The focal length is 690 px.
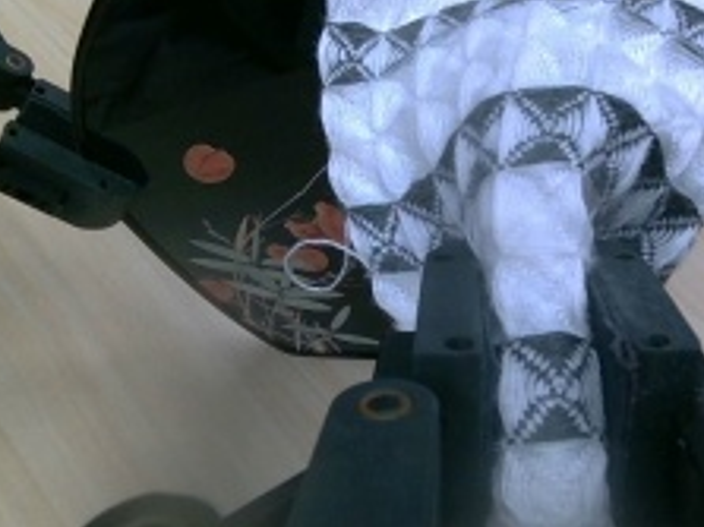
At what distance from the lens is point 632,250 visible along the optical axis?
3.61 inches

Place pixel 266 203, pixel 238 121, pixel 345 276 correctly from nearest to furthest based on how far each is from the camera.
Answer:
pixel 238 121 < pixel 266 203 < pixel 345 276

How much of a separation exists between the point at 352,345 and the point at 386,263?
18.8 cm

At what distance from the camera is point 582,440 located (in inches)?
3.03

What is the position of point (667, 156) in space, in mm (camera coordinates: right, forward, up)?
(43, 88, 15)

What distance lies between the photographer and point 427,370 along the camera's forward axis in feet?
0.245

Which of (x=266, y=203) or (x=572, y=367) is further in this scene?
(x=266, y=203)

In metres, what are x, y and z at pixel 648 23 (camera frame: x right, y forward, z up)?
(0.040, 0.088, 0.033)

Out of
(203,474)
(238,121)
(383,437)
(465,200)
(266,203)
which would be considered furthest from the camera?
(203,474)

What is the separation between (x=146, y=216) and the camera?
0.233 metres

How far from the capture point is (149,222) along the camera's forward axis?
0.236 m

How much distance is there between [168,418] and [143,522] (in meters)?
0.246

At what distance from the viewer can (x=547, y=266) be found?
3.24 inches

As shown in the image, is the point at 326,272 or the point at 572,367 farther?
the point at 326,272

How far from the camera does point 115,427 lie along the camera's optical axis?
0.975ft

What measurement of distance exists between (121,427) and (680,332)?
265 millimetres

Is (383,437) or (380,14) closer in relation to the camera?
(383,437)

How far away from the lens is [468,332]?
0.251 feet

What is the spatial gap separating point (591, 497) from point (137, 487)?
244 mm

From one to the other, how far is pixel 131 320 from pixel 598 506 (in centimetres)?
27.1

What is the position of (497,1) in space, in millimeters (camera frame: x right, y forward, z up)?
(21, 96, 38)

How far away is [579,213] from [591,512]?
36 mm

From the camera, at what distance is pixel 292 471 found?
28.5 centimetres
